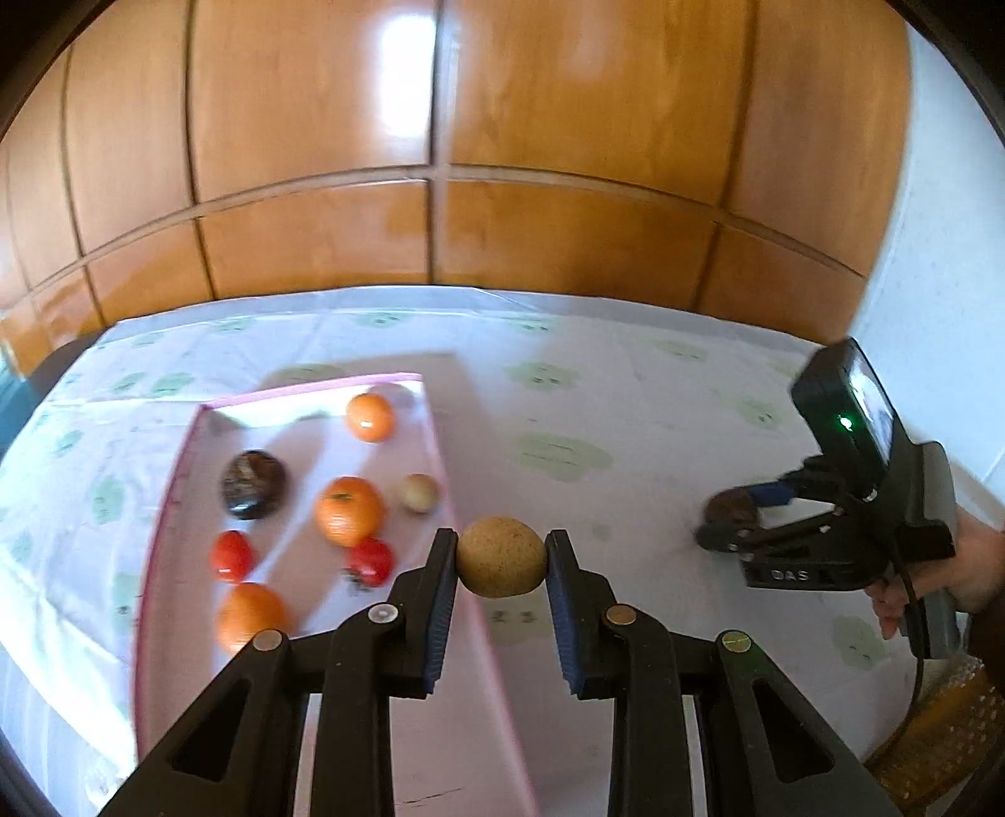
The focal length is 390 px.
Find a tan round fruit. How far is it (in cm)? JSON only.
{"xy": [500, 557], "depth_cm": 10.7}
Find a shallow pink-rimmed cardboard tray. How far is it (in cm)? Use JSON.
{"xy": [455, 747], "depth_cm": 13.3}
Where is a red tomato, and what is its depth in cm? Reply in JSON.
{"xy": [232, 557], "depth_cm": 16.5}
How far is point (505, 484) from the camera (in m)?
0.255
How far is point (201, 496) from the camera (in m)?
0.211
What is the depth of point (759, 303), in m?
0.488
